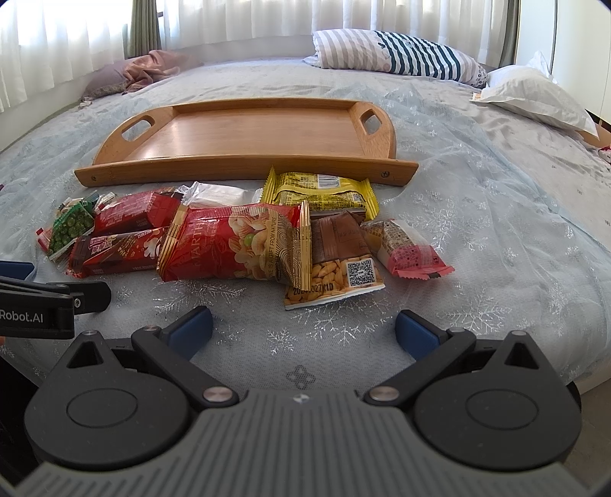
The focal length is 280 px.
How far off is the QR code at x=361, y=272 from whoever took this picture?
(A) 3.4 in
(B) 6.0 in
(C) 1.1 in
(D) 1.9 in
B
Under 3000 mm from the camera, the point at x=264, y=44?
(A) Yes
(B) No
A
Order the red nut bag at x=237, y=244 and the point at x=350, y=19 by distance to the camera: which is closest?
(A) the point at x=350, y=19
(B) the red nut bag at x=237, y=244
B
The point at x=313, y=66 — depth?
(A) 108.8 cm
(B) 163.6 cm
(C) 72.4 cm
A
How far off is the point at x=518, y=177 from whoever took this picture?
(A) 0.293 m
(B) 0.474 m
A
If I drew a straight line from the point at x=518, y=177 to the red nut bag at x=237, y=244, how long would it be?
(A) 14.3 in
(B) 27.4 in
A
